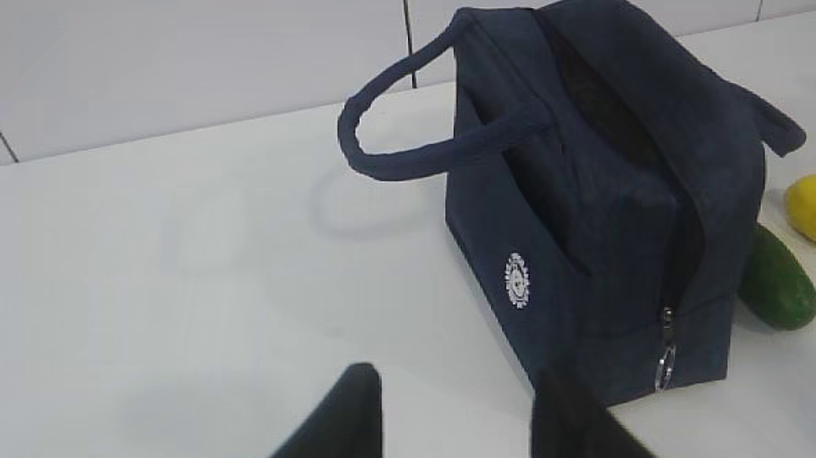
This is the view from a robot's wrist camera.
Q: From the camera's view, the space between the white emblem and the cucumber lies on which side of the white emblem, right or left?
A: right
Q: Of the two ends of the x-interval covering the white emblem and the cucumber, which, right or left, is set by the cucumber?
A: right
